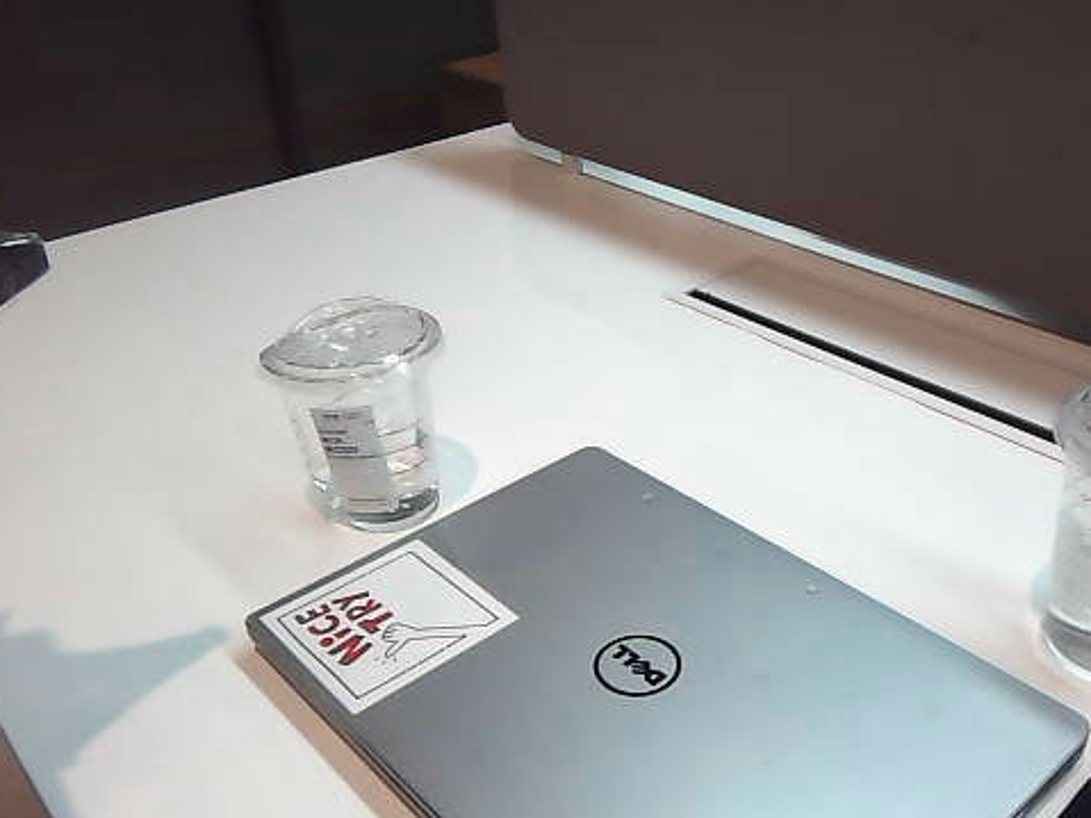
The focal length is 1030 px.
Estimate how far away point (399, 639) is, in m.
0.490
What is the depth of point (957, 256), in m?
0.800
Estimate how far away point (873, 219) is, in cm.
84.3
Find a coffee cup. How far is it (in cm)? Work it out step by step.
Pixel: (356, 411)
Edge pixels: (348, 522), (351, 299)
Size in the image = √((351 - 348)² + (522 - 299)²) = 223 px
True size ≈ 12.4 cm
Depth = focal length · true size / size in the image = 1030 · 12.4 / 223 = 57.3 cm
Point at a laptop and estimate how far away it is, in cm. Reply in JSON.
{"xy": [670, 730], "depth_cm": 44.0}
